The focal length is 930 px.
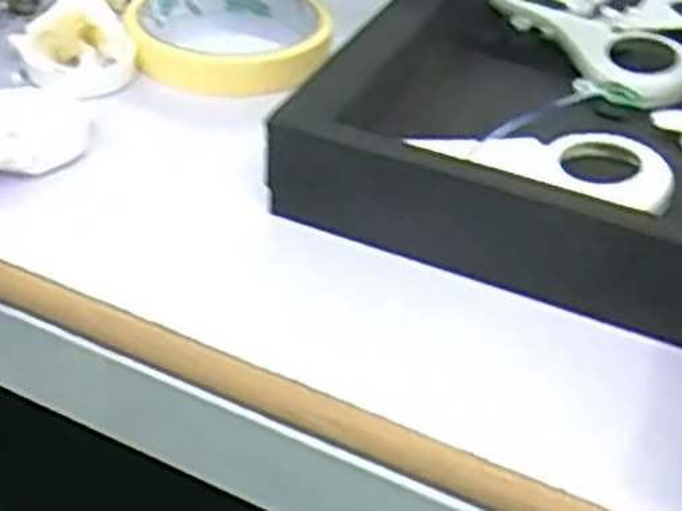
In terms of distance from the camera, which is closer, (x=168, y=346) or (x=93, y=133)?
(x=168, y=346)

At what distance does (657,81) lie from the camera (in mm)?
366

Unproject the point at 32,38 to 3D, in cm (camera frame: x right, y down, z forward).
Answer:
(-12.7, -8.9, 38.1)

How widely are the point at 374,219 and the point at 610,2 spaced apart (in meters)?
0.203

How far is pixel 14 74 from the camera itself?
382 mm

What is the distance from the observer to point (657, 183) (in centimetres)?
30.6

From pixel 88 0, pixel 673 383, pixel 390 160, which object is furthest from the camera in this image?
pixel 88 0

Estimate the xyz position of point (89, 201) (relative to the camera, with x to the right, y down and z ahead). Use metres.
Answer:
(-0.095, -0.021, 0.350)

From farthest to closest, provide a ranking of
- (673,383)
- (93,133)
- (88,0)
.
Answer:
(88,0) → (93,133) → (673,383)

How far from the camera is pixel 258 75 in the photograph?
0.373 meters

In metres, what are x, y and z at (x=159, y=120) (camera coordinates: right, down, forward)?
(-0.074, -0.055, 0.376)

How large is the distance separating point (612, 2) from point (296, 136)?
0.213 meters

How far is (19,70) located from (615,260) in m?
0.255

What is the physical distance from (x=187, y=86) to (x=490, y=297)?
161 millimetres

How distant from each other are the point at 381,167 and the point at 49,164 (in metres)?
0.123

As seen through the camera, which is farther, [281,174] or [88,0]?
[88,0]

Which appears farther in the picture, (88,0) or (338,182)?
(88,0)

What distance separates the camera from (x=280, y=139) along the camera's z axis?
296mm

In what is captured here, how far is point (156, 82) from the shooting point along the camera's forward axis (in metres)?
0.380

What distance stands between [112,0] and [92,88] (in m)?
0.064

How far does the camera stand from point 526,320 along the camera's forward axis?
0.286 metres

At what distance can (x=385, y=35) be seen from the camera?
349 mm

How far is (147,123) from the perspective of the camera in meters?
0.374
